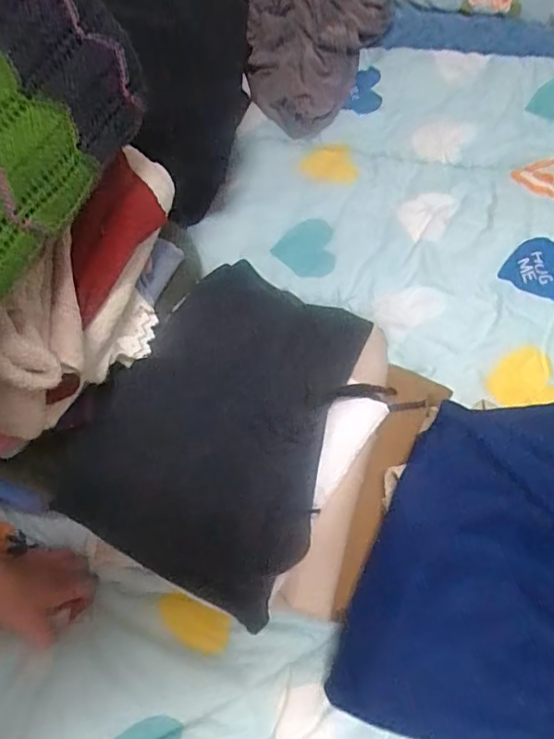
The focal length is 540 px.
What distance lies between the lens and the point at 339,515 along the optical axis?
49.9 cm

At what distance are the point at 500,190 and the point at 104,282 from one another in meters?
0.51

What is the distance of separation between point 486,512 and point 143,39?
1.790 feet

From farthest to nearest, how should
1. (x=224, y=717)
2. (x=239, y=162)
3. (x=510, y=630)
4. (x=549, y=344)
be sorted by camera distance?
(x=239, y=162) > (x=549, y=344) > (x=224, y=717) > (x=510, y=630)

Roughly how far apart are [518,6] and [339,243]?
0.44 meters

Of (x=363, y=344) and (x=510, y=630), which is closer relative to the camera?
(x=510, y=630)

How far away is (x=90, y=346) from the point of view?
1.493 ft

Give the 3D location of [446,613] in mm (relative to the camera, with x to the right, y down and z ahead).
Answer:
(137, 197, 439)

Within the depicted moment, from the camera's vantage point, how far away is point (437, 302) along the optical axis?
0.63 m

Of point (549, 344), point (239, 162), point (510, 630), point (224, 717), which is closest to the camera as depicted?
point (510, 630)

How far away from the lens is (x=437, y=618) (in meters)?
0.44

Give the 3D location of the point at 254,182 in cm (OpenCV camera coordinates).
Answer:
(-2.9, -24.2, 69.0)

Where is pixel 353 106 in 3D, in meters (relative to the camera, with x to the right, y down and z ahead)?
(0.103, -0.353, 0.714)

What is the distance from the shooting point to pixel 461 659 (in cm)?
42.8

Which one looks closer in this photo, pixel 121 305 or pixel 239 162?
pixel 121 305

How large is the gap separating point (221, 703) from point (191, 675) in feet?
0.12

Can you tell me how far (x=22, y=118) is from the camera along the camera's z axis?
12.22 inches

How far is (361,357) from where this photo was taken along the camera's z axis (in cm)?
51.9

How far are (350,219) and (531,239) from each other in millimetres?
218

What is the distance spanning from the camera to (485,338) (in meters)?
0.61

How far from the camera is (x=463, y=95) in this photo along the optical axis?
728 millimetres

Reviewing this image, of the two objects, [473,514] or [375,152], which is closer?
[473,514]

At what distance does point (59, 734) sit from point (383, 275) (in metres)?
0.57
